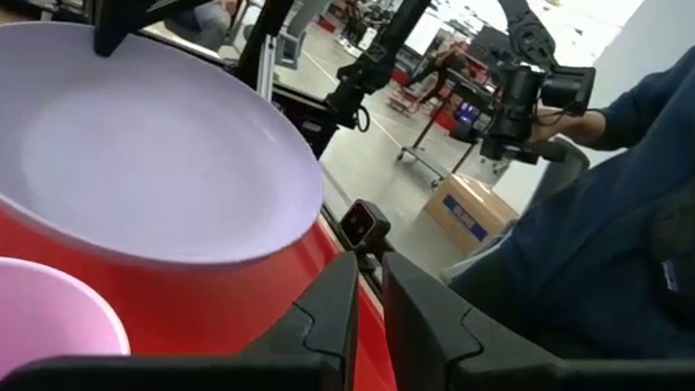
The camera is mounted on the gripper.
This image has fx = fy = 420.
The plate at (111, 145), relative to the gripper: left side or right side? Format: JSON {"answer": "left"}
